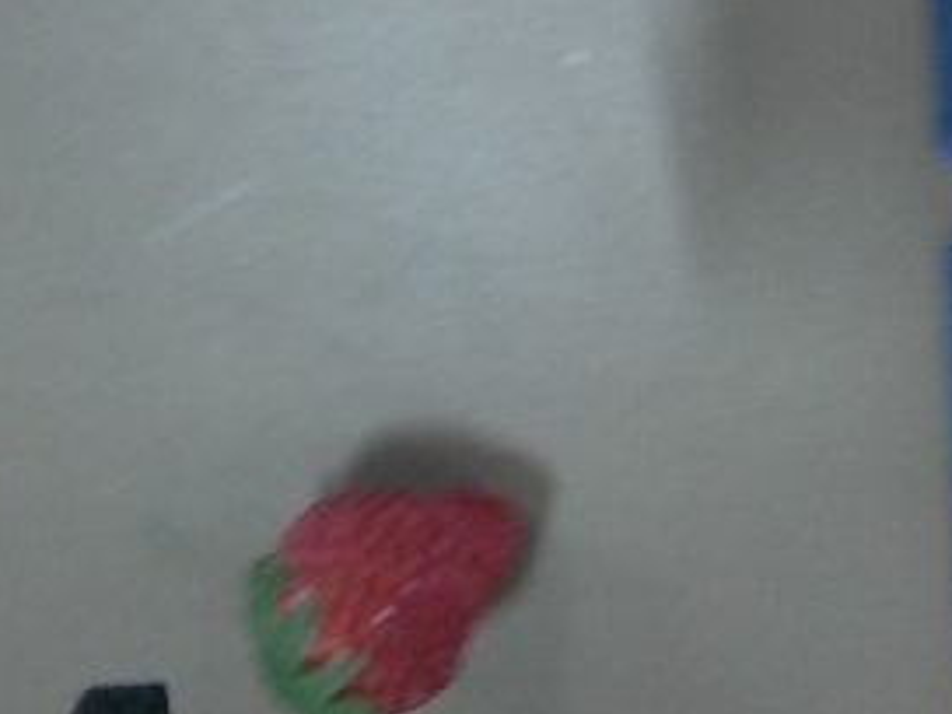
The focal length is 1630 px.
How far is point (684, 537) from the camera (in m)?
0.230
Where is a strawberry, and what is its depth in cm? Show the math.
Position in the image: (369, 600)
Edges: (301, 712), (428, 495)
Size in the image = √((428 - 301)² + (712 - 495)²) = 251 px
True size ≈ 3.4 cm
Depth = focal length · true size / size in the image = 1630 · 3.4 / 251 = 22.1 cm
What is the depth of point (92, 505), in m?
0.251
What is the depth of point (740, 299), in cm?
21.8
